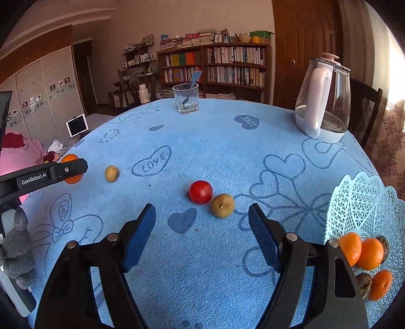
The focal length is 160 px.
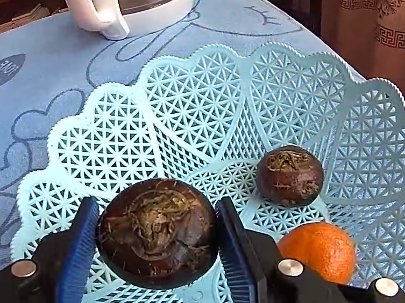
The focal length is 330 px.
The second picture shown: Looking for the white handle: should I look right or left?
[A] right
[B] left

B

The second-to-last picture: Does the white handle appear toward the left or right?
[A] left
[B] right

B

